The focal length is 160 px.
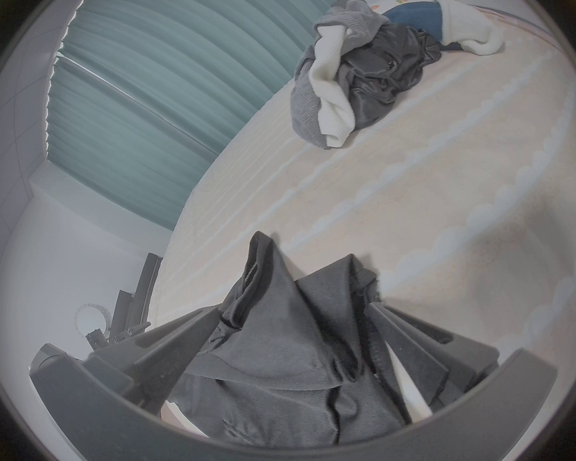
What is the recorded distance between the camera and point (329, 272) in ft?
0.399

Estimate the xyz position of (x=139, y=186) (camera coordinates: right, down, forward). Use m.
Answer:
(-1.843, -0.530, 1.570)

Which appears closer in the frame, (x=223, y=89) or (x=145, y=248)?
(x=223, y=89)

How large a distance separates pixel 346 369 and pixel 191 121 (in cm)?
175.3

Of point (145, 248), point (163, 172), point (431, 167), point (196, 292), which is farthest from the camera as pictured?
point (145, 248)

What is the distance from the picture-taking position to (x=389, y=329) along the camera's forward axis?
0.213 ft

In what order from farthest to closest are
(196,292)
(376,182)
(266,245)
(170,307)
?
1. (170,307)
2. (196,292)
3. (266,245)
4. (376,182)

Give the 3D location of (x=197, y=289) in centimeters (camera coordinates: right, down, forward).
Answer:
(-20.1, 13.0, 32.5)

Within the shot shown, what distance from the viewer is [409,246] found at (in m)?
0.100

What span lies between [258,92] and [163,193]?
5.300ft

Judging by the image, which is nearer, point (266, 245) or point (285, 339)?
point (285, 339)

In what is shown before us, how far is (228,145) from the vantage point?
1.063 meters

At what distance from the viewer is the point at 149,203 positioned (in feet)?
5.910

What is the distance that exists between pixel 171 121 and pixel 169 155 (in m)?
0.363

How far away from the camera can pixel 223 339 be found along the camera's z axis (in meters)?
0.184

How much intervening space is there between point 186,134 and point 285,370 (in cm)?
178.8

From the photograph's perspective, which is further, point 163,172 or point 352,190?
point 163,172

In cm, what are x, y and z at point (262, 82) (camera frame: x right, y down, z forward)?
(-20.6, -117.4, 101.3)

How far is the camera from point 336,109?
0.171 meters

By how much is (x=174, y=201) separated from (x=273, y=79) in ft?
5.905

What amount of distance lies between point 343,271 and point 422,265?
55mm

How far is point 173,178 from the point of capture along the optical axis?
5.232ft

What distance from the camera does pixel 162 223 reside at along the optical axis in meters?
2.143
